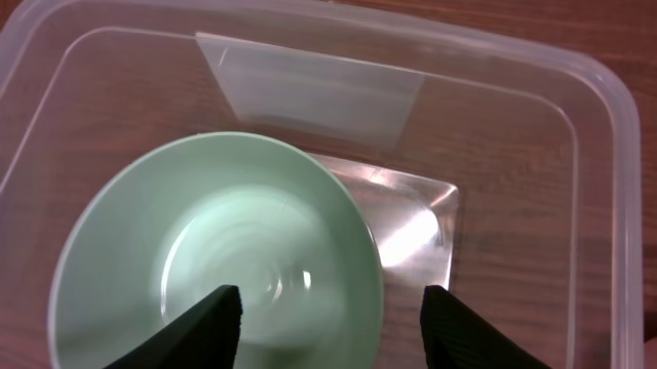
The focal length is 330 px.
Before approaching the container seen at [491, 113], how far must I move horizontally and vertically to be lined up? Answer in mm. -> right by 95 mm and up by 28 mm
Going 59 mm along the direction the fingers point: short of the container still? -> yes
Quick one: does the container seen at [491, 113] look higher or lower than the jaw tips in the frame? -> higher
